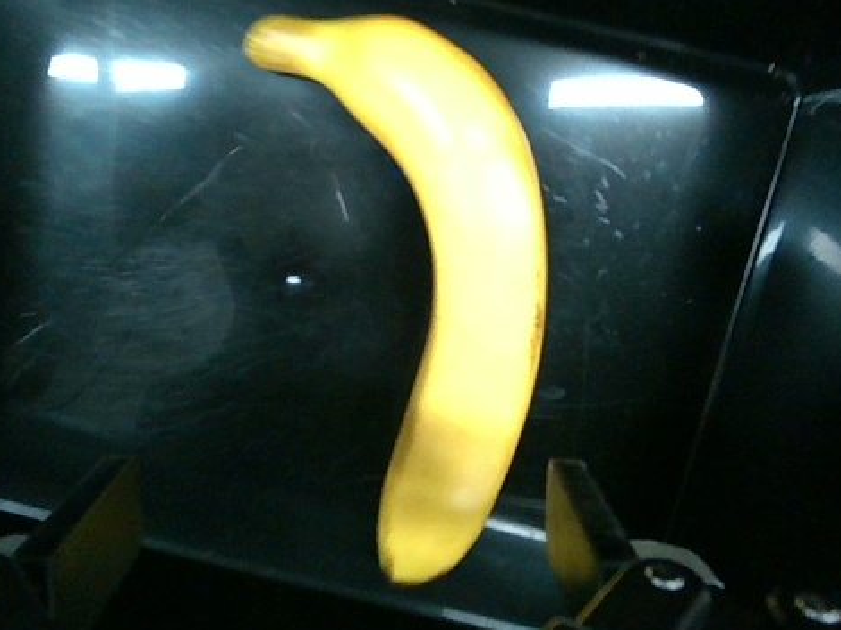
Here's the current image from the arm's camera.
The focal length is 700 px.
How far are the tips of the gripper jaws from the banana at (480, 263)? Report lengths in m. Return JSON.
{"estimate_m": 0.074}
